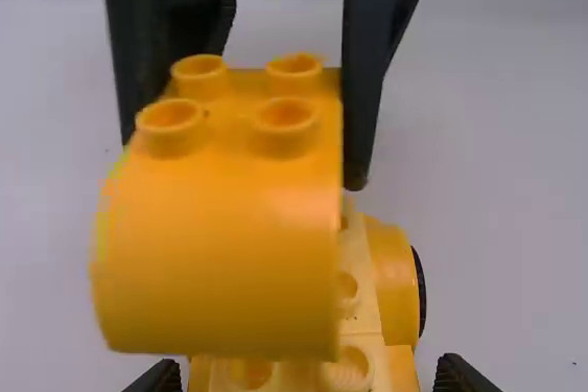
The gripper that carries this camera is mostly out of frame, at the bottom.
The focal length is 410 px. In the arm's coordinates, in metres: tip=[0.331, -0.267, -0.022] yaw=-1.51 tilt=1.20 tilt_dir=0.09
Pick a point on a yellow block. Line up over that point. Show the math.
Yellow block: pixel (215, 262)
Spot straight below the gripper: (308, 380)
Offset right in the image ≈ -0.007 m
Offset up in the image ≈ -0.008 m (measured in the arm's xy plane; from this camera angle, the point appears above the landing spot)
Image right, in the arm's axes = (cos(yaw), sin(yaw)) = (cos(-1.51), sin(-1.51)) = (0.061, -0.998)
Image up, in the arm's axes = (-sin(yaw), cos(yaw)) = (0.998, 0.061)
Move = offset right × image right + offset up × image up = -0.007 × (0.061, -0.998) + (-0.008) × (0.998, 0.061) = (-0.008, 0.006) m
Goal = tip + move = (0.331, -0.267) + (-0.008, 0.006) = (0.323, -0.261) m
Length of the move = √((-0.008)² + 0.006²) = 0.010 m
Lined up before the move (within 0.02 m)? 0.010 < 0.02, so yes
